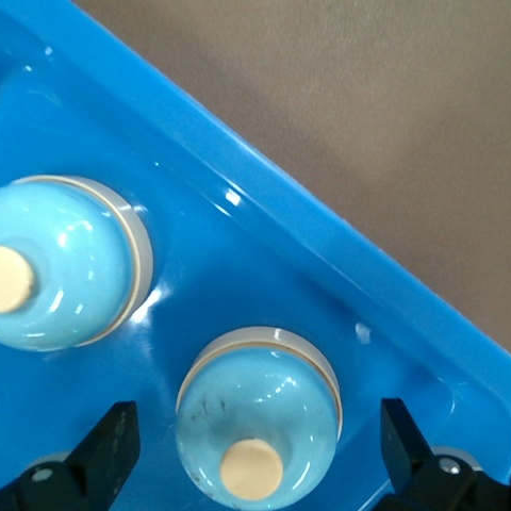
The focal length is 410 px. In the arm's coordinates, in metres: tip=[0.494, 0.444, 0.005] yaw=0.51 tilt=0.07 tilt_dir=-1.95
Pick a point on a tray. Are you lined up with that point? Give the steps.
Tray: at (48, 96)
Spot straight below the gripper: (259, 407)
Error right in the picture: about -0.077 m
Error up in the picture: about 0.121 m
Picture right, in the arm's axes = (cos(yaw), sin(yaw)) = (cos(0.51), sin(0.51)) = (0.873, 0.488)
Picture up, in the arm's axes = (-sin(yaw), cos(yaw)) = (-0.488, 0.873)
Move = error right * picture right + error up * picture up = -0.077 * (0.873, 0.488) + 0.121 * (-0.488, 0.873) = (-0.126, 0.068) m
New position = tip + move = (0.494, 0.444) + (-0.126, 0.068) = (0.368, 0.512) m
Distance to move = sqrt((-0.126)^2 + 0.068^2) = 0.143 m
Lined up (within 0.02 m)? 0.143 >= 0.02, so no
